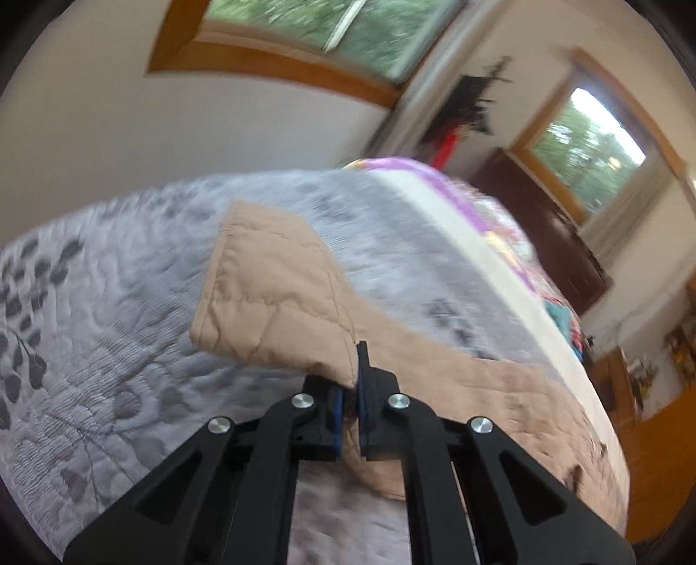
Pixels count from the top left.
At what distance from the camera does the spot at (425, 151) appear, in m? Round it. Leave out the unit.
1.85
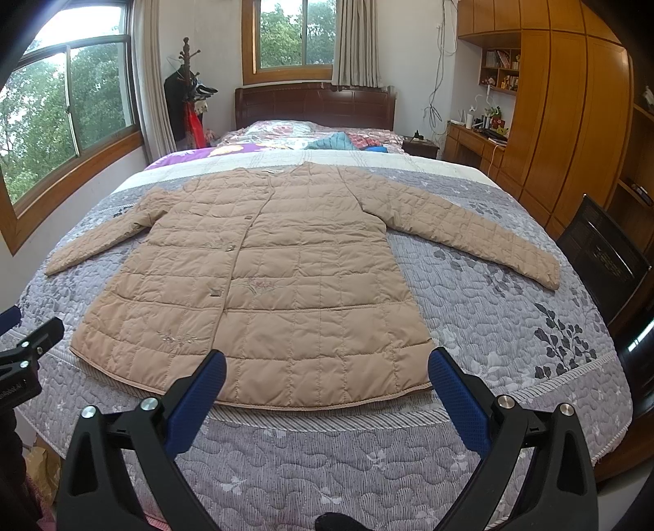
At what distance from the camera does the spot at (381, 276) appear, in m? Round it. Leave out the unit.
0.32
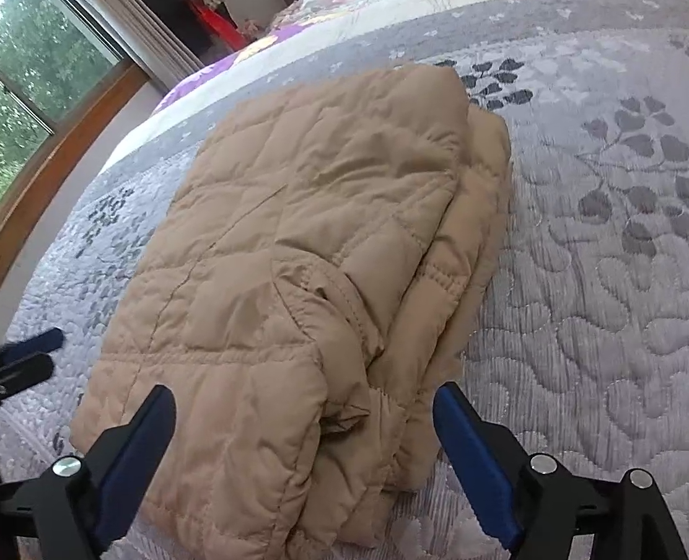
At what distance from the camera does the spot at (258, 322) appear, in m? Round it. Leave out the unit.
0.14
